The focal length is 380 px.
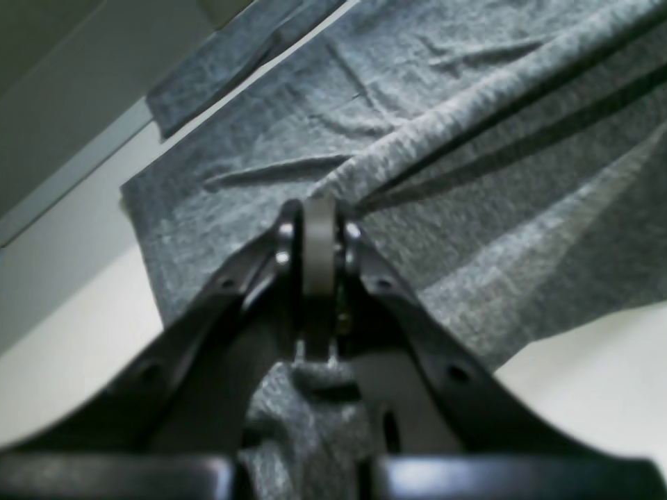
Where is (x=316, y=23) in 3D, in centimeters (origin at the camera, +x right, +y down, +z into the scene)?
(-1.9, -24.7, 41.2)

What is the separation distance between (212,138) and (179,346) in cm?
37.8

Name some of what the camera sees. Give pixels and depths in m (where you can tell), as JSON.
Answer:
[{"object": "T-shirt", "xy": [488, 103]}, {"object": "sleeve", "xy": [225, 62], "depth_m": 0.451}]

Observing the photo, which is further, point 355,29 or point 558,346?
point 355,29

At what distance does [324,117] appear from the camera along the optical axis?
348 millimetres

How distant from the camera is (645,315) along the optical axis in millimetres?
191

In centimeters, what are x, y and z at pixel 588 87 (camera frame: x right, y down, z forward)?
(15.9, -10.2, 24.4)

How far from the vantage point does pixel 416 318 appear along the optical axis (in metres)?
0.076

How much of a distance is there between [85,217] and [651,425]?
53.7cm

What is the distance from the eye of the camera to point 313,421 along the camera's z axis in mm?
238

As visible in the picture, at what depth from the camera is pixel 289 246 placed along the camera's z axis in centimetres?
9.8

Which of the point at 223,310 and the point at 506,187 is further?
the point at 506,187

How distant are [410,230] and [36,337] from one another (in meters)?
0.414

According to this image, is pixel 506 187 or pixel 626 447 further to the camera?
pixel 506 187

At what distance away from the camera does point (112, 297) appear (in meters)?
0.366

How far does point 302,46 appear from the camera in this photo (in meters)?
0.403

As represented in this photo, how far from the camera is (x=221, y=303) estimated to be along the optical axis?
3.09 inches

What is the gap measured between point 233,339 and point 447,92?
287 mm
